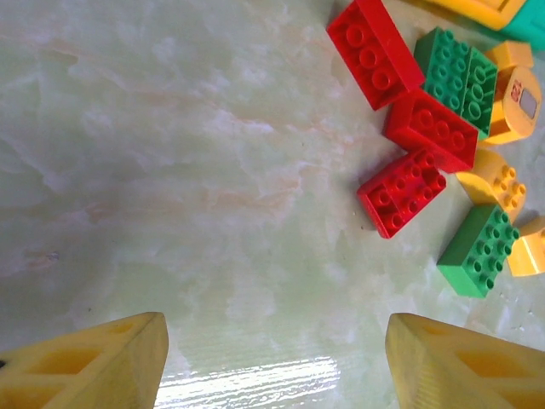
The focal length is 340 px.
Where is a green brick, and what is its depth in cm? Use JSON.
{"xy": [472, 260], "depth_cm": 22.1}
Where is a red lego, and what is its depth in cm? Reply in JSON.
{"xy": [364, 34], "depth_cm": 20.4}
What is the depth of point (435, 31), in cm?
24.2
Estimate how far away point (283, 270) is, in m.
0.186
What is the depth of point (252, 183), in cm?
18.5
